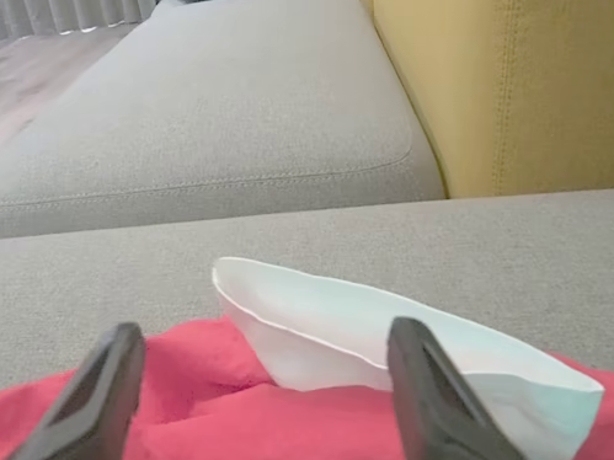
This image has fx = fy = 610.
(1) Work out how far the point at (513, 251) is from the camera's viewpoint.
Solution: approximately 0.386 metres
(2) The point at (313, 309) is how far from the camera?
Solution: approximately 0.209 metres
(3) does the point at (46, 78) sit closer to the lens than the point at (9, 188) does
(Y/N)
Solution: N
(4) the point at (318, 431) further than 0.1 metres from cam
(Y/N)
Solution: Y
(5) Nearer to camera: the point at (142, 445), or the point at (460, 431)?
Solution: the point at (460, 431)
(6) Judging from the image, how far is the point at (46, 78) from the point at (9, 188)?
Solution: approximately 2.282 metres
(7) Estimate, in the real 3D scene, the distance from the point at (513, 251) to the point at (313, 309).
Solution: approximately 0.217 metres
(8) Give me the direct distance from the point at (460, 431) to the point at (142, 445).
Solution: approximately 0.154 metres
